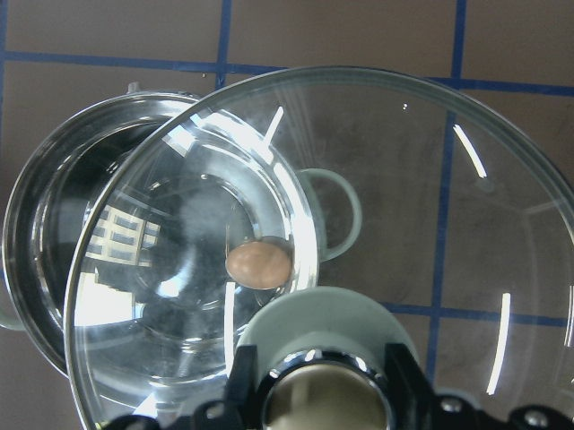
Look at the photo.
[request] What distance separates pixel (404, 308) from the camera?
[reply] 435 mm or so.
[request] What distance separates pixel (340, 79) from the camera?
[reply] 194 mm or so.
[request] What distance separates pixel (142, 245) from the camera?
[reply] 213 mm or so.
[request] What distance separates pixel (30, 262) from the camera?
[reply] 323 mm or so.
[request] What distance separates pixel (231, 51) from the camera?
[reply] 432 mm or so.
